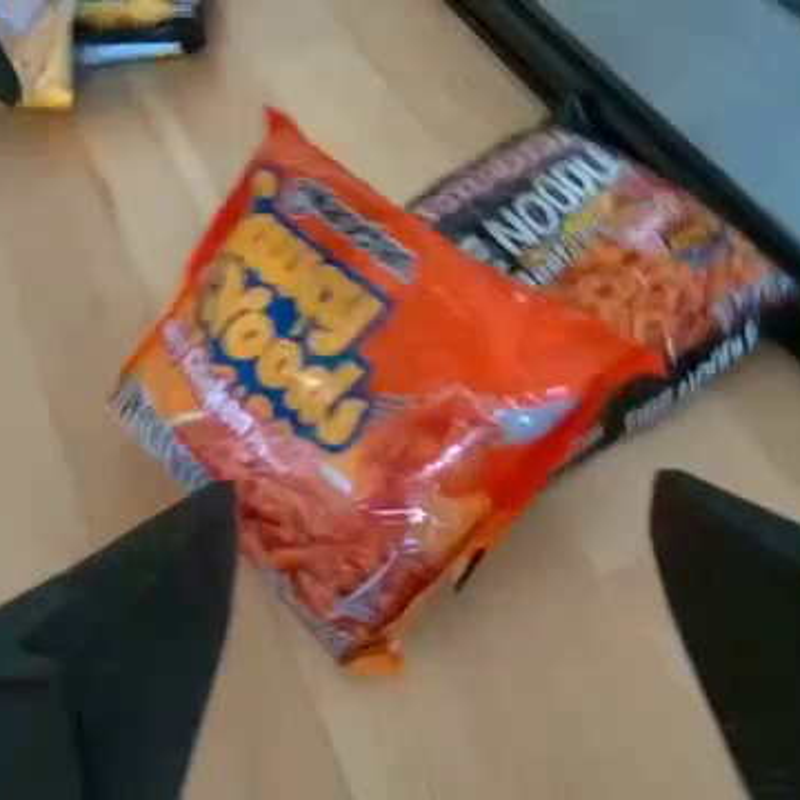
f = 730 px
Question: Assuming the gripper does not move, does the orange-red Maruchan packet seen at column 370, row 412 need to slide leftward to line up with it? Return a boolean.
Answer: False

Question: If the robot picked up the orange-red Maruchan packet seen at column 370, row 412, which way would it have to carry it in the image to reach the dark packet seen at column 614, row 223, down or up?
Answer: up

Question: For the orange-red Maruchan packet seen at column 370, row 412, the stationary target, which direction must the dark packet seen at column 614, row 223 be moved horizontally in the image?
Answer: left

